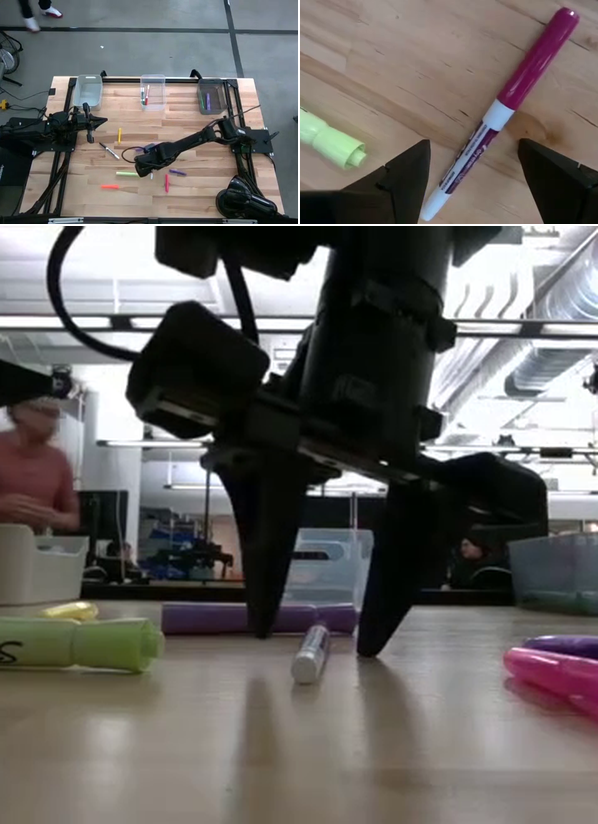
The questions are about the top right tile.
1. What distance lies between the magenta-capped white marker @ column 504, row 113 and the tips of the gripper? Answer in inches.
1.1 inches
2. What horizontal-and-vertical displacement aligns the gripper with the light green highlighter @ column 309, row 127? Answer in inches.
Left 3.7 inches, then up 0.4 inches
